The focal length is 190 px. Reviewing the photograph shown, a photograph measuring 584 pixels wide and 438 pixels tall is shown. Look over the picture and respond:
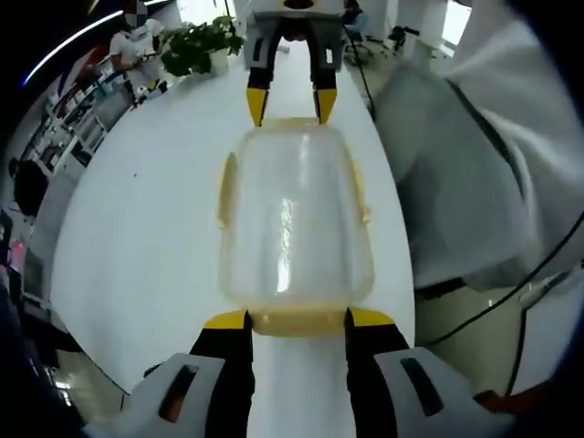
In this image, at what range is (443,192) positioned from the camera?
0.758 ft

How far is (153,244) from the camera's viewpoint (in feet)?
0.905

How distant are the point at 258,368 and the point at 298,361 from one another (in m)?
0.053

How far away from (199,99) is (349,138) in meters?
0.520

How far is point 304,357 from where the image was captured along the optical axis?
19.7cm

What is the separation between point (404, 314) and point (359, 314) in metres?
0.174

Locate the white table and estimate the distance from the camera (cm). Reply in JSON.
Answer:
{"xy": [145, 237], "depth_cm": 28.2}

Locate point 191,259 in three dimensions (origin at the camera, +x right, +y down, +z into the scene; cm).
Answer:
(-16.2, 6.0, 26.1)

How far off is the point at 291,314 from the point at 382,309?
0.545 ft

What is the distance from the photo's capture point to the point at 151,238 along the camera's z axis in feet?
0.921

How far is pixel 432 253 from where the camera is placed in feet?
0.750

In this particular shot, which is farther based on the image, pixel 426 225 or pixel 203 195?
pixel 203 195

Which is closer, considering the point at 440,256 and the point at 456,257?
the point at 456,257

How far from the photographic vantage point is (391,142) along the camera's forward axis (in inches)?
14.39

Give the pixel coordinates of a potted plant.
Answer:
(202, 46)

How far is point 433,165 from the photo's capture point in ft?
0.826

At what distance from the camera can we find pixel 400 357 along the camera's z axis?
0.174 feet

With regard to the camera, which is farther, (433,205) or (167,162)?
(167,162)

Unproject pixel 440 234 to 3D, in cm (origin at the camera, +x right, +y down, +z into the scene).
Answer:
(20.8, 2.1, 22.5)

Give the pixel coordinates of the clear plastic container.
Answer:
[297,219]
